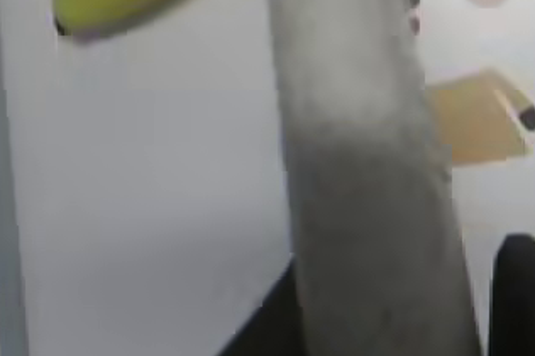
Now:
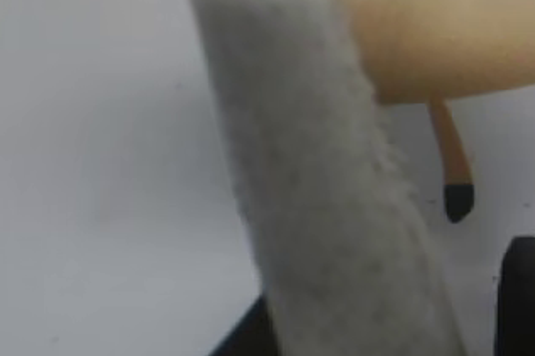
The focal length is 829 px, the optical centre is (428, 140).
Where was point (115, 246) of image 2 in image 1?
[205, 262]
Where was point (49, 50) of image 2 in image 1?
[178, 124]
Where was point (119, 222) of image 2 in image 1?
[210, 245]
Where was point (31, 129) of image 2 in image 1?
[157, 178]
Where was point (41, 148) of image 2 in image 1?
[162, 191]
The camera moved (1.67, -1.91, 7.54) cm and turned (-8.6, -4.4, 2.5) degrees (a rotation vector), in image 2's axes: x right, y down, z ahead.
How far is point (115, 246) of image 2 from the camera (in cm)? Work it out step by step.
Match in image 1: (205, 262)
Lens distortion: small
Corrected for the turn = (205, 262) rotated by (8.6, 4.4, -2.5) degrees = (277, 144)
Disparity in x = 277 - 115 = 162 px
Pixels from centre = 277 - 428 = -151 px
Depth = (focal length × move right - pixels from centre × move ahead) / disparity = (829 × 1.67 - (-151) × 7.54) / 162 = (1384.43 - (-1138.54)) / 162 = 2522.97 / 162 = 15.6 cm
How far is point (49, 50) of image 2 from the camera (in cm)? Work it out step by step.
Match in image 1: (178, 124)
Lens distortion: small
Corrected for the turn = (178, 124) rotated by (8.6, 4.4, -2.5) degrees = (240, 9)
Disparity in x = 240 - 49 = 191 px
Pixels from centre = 240 - 428 = -188 px
Depth = (focal length × move right - pixels from centre × move ahead) / disparity = (829 × 1.67 - (-188) × 7.54) / 191 = (1384.43 - (-1417.52)) / 191 = 2801.95 / 191 = 14.7 cm
